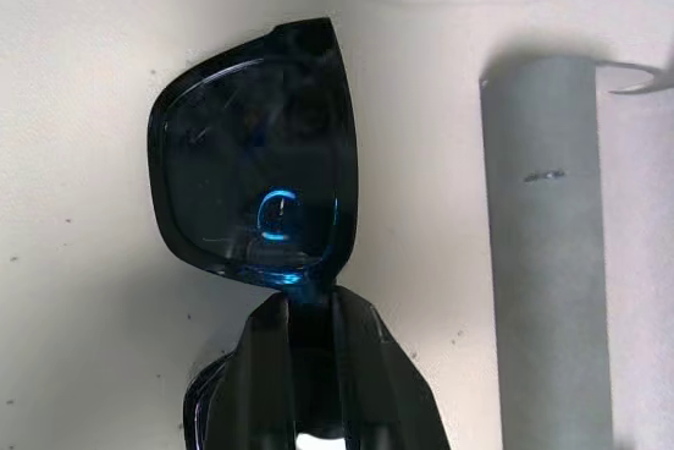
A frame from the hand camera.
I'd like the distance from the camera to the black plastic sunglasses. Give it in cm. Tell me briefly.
It's roughly 12.0 cm from the lens.

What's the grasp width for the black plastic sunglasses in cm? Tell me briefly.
The black plastic sunglasses: about 5.8 cm.

